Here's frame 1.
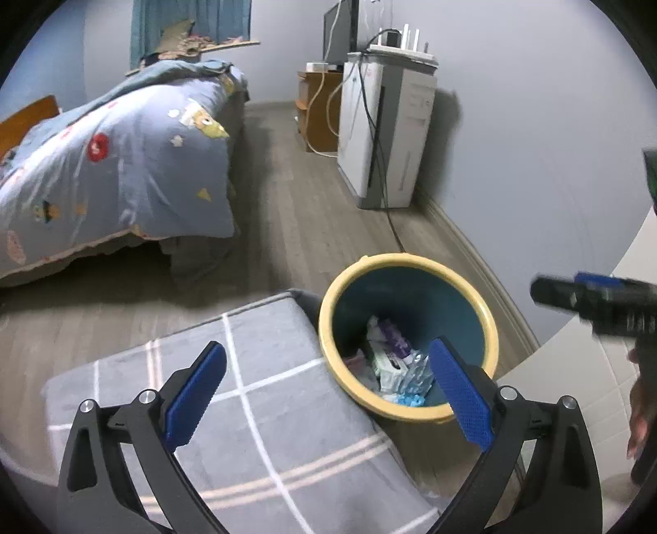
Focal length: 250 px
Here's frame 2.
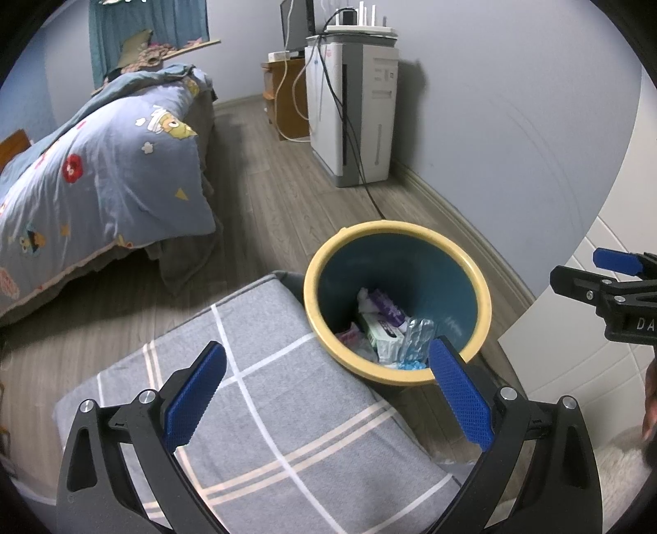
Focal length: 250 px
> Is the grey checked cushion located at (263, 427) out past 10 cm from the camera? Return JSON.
{"estimate": true}
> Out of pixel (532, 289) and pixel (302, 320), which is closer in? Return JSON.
{"estimate": "pixel (302, 320)"}
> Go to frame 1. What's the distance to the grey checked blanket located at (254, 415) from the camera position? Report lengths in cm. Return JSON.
{"estimate_cm": 25.3}
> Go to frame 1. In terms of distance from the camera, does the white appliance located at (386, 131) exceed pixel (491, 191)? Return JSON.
{"estimate": true}
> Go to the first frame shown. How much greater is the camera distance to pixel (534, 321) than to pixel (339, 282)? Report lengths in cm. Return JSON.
{"estimate_cm": 15.4}
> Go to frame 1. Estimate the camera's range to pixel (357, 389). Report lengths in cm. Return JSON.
{"estimate_cm": 25.0}
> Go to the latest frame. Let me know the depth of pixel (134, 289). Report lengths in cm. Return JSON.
{"estimate_cm": 64.8}
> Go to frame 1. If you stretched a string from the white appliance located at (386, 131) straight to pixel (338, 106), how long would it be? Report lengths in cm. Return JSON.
{"estimate_cm": 63.9}
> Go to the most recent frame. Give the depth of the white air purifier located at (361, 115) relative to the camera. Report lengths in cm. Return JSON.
{"estimate_cm": 75.0}
